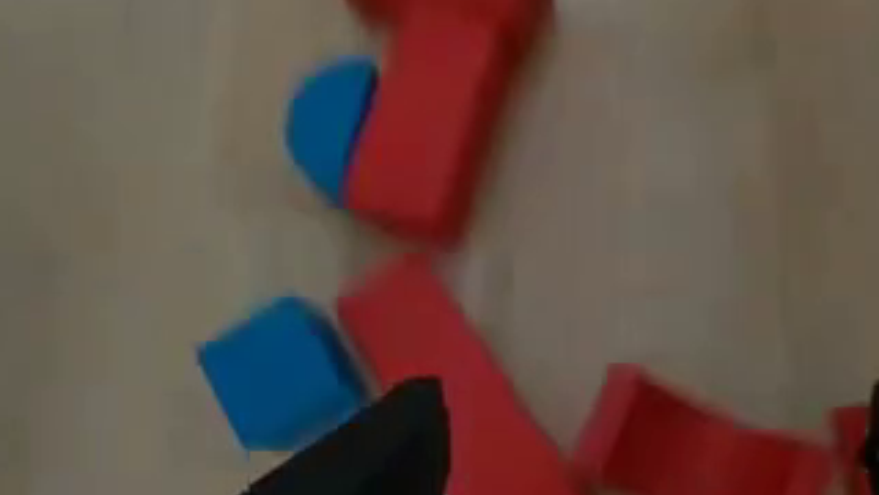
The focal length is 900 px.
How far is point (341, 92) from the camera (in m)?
0.25
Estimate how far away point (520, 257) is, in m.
0.27
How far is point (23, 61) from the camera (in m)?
0.29
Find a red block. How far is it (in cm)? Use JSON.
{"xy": [512, 485], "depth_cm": 23.6}
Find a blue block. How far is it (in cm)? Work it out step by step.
Position in the image: (278, 369)
Opposite edges: (226, 413), (340, 341)
Apparent size = sqrt((340 - 226)^2 + (413 - 341)^2) = 135 px
True size: about 3.4 cm
Distance from the camera = focal length * true size / apparent size = 900 * 3.4 / 135 = 22.7 cm
